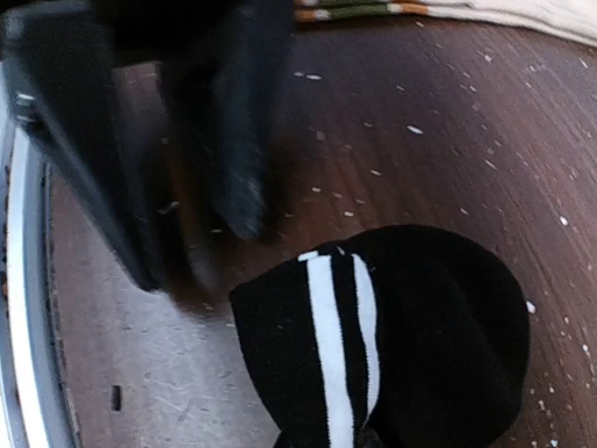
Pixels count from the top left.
Along the viewing direction, how far away is the spot at pixel x=491, y=313 (centimetres)? Roughly is fine.
Answer:
around 12 centimeters
Along the viewing direction, how far away is the spot at pixel x=576, y=233 (centimetres)? Roughly is fine.
Answer:
around 13 centimeters
Along the viewing direction, how far away is the spot at pixel x=129, y=202 (centimetres)? Roughly is fine.
Answer:
around 9 centimeters
Along the viewing direction, how far away is the spot at pixel x=252, y=73 (centimetres)? Roughly is fine.
Answer:
around 10 centimeters
Along the viewing direction, how far away is the spot at pixel x=45, y=251 (centimetres)? Roughly is fine.
Answer:
around 14 centimeters
Along the viewing direction, how far away is the spot at pixel x=21, y=102 (centimetres)? Roughly is fine.
Answer:
around 9 centimeters
How far away from the viewer does the spot at pixel x=238, y=217 sit (centimetres)? Roughly is fine.
Answer:
around 12 centimeters
